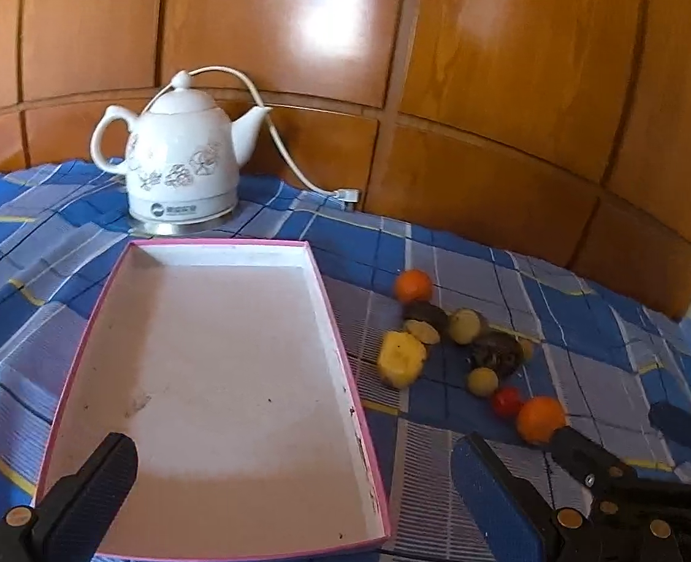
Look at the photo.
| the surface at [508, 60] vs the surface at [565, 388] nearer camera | The surface at [565, 388]. |
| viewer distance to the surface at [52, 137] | 58.0 centimetres. |
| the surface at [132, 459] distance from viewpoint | 8.5 centimetres. |
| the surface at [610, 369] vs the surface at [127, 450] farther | The surface at [610, 369]. |
